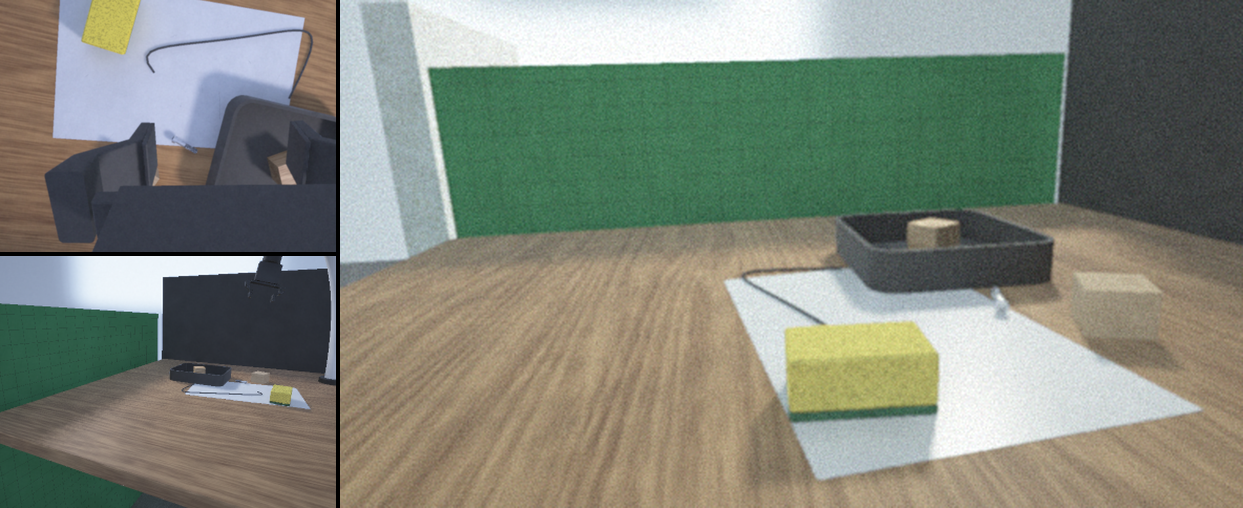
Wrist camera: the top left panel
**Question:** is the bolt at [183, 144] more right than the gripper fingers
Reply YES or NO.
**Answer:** NO

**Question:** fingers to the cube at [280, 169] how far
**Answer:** Looks like 33.7 cm.

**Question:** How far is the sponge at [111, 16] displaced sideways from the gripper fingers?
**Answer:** 12.5 cm to the left.

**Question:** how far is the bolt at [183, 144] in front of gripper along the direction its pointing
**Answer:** 27.1 cm ahead.

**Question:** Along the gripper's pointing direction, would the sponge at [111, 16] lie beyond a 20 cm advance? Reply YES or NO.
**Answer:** YES

